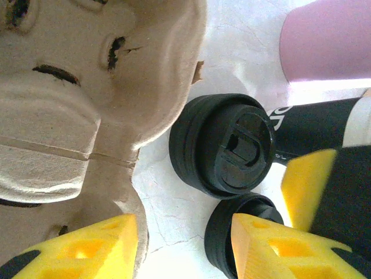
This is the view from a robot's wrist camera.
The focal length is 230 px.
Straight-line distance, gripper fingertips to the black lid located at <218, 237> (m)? around 0.142 m
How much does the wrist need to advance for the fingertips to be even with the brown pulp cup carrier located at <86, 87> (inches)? around 2.2 in
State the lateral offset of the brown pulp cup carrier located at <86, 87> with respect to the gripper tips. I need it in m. left: 0.053 m
